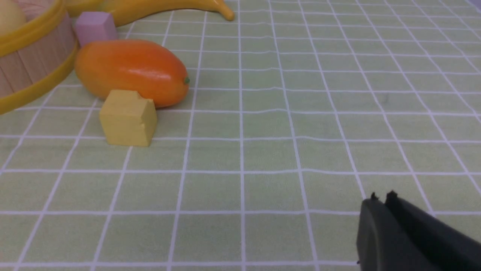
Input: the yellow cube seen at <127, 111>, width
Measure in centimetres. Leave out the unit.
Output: 5.0
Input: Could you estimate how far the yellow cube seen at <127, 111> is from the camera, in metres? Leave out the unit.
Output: 0.285
